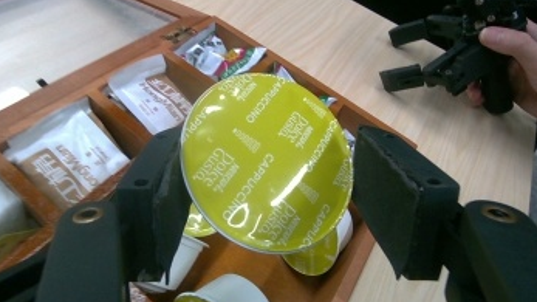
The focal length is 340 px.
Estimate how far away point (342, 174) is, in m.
0.097
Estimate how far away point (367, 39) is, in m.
0.424
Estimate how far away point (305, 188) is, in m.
0.094
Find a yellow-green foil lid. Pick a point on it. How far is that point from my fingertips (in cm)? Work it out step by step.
Where the fingertips would meet: at (268, 152), depth ≈ 11.4 cm
Yellow-green foil lid: at (265, 154), depth ≈ 9.5 cm
Forward = object depth − fingertip depth = 9.5 − 11.4 = -1.9 cm
Right of the fingertips ≈ -0.2 cm
Down from the fingertips ≈ -0.1 cm
Distance = √(forward² + right² + down²) = √((-1.9)² + (-0.2)² + (-0.1)²) = 1.9 cm
